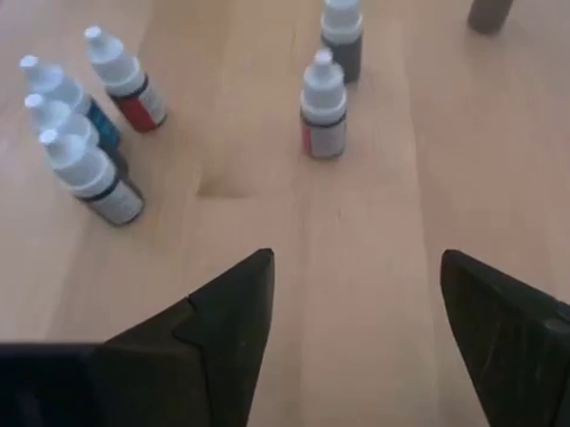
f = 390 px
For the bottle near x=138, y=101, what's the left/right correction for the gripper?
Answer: Left 8.7 cm.
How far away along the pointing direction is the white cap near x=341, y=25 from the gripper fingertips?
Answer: 8.0 cm.
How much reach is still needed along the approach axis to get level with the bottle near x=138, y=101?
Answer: 7.2 cm.
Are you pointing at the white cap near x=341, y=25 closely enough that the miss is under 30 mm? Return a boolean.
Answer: False
